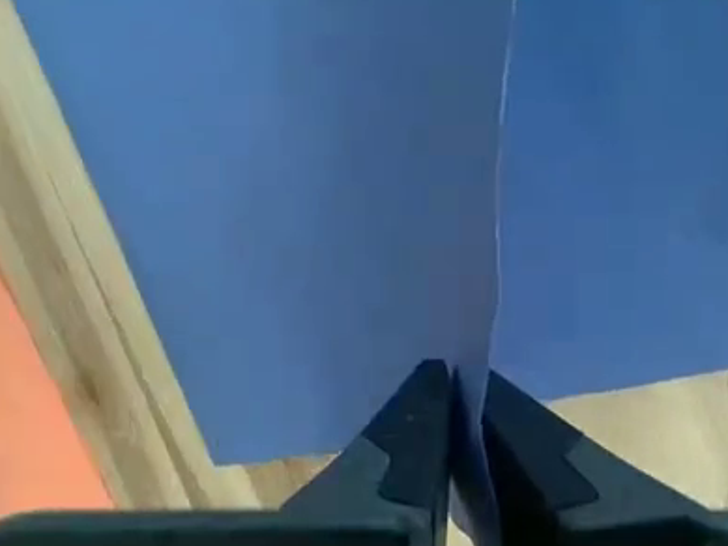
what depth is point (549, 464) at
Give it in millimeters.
65

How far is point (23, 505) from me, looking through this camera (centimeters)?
35.2

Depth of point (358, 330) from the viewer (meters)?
0.203

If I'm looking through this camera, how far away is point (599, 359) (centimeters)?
17.1

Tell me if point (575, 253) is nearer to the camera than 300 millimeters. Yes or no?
Yes.

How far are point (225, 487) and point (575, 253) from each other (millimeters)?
181

